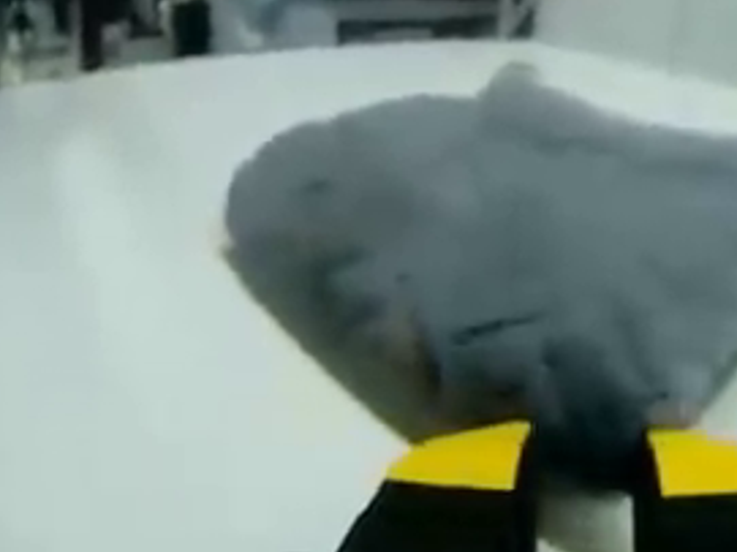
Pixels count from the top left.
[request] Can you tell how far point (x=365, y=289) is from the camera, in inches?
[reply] 6.4in
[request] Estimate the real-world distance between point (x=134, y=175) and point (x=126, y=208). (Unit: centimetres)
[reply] 4.8cm
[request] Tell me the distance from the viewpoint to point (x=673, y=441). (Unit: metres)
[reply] 0.096m
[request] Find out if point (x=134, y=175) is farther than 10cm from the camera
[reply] yes
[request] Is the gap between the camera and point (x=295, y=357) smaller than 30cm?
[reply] yes
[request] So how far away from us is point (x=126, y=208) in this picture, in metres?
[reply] 0.287m
